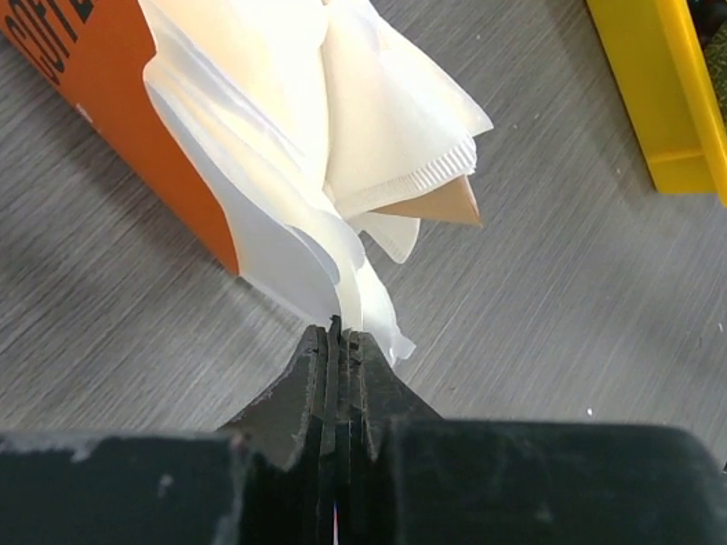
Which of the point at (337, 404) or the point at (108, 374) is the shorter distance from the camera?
point at (337, 404)
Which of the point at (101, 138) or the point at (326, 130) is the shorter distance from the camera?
point at (326, 130)
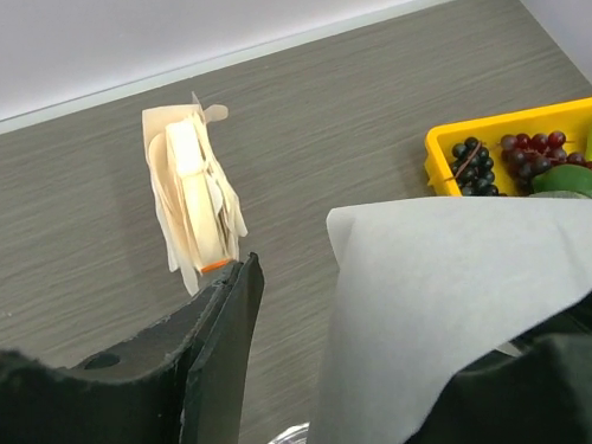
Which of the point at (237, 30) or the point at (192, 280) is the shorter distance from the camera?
point at (192, 280)
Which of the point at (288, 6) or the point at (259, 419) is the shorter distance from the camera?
point at (259, 419)
